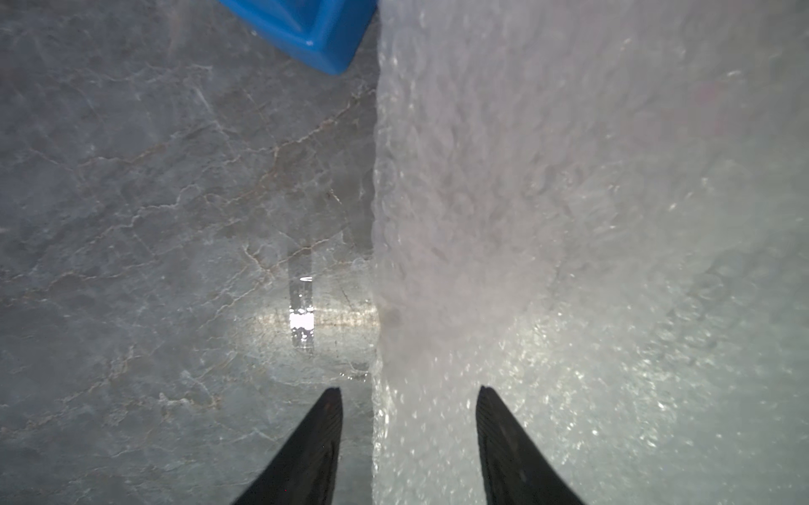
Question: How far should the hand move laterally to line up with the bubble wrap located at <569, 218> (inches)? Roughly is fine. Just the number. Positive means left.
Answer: -3

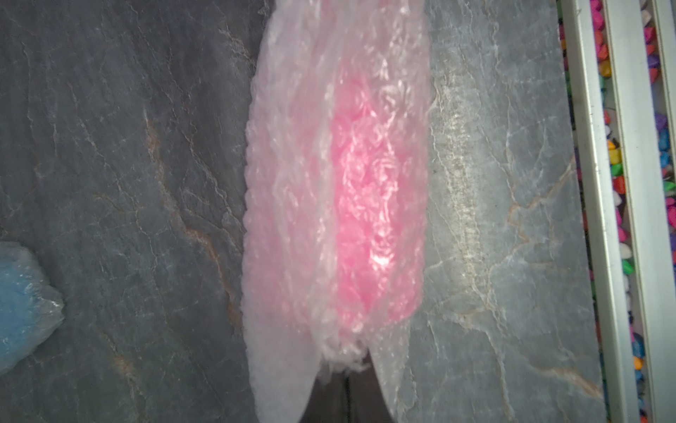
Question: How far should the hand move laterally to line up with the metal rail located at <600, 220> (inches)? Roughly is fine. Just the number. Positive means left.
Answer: -7

